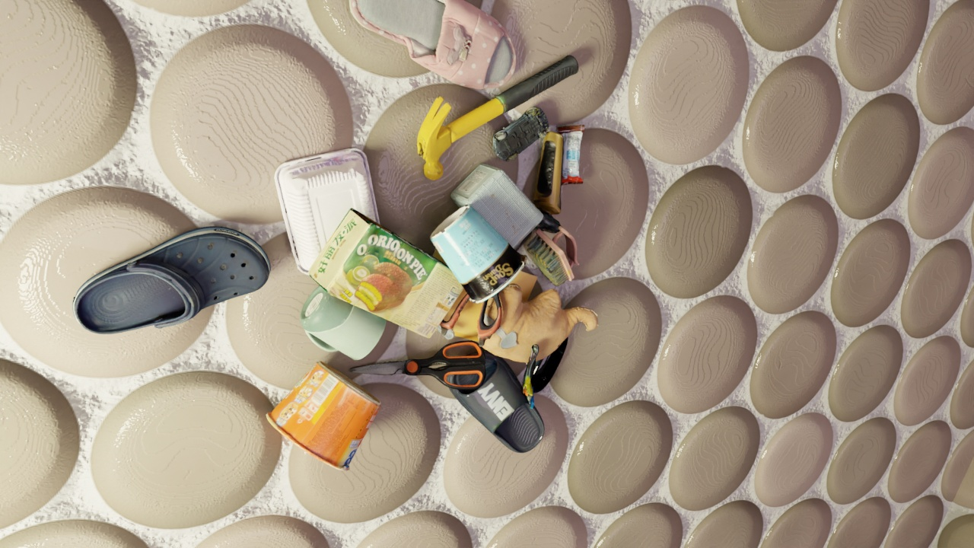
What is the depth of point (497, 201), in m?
1.062
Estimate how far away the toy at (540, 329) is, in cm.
121.0
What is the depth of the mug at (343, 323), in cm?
106.0
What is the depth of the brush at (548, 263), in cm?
118.3
